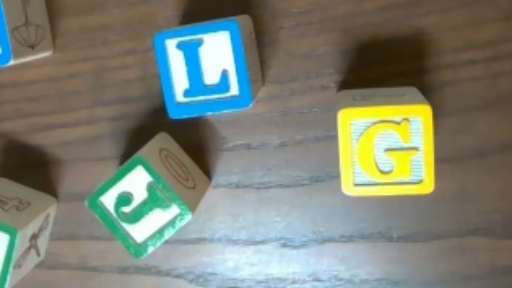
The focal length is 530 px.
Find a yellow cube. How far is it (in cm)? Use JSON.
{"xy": [386, 119], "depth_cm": 17.0}
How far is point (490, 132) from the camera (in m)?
0.195
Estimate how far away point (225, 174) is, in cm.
21.4
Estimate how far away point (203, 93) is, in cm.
17.9
